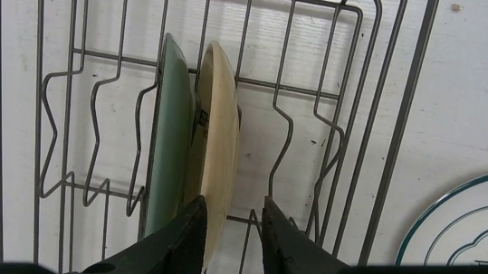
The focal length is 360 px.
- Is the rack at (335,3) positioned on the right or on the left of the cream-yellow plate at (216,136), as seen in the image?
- right
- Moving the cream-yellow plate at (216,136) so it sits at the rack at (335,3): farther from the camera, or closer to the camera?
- farther
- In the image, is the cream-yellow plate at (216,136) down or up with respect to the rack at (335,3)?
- down
